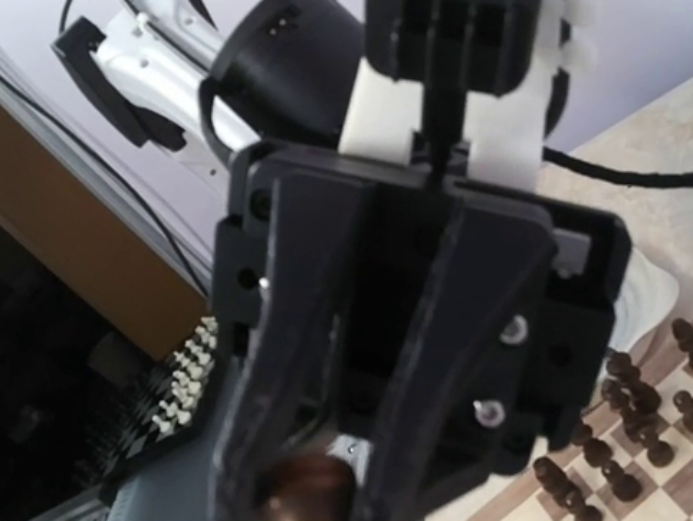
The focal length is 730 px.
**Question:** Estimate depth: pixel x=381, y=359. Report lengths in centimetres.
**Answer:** around 18.1 cm

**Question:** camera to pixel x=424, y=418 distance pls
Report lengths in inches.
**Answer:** around 4.5 in

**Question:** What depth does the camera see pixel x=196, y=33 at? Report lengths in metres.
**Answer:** around 0.378 m

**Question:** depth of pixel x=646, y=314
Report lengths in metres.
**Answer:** around 0.506 m

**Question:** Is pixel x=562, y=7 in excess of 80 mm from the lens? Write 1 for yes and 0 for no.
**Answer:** 1

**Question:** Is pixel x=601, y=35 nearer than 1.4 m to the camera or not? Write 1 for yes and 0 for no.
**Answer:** 1

